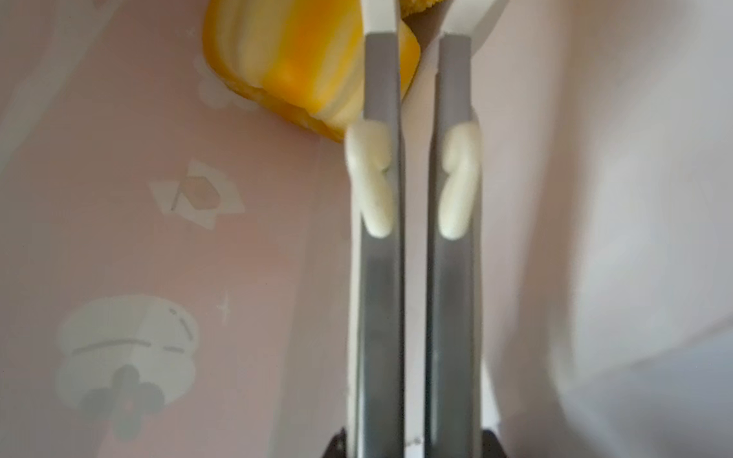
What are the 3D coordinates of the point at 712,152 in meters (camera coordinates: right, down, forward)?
(0.055, -0.011, 0.063)

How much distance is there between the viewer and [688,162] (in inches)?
2.60

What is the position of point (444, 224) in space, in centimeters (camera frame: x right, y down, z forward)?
(1.5, -0.1, 7.9)

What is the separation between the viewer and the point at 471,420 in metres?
0.08

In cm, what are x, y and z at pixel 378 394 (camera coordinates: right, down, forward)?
(0.3, 2.8, 7.9)

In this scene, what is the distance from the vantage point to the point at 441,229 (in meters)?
0.08

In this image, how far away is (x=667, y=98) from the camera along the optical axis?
0.07m

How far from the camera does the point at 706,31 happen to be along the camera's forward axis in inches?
2.57

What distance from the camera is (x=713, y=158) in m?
0.06

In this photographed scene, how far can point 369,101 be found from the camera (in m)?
0.09

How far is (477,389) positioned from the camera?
0.08 meters

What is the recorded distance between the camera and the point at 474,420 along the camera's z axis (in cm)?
7.7
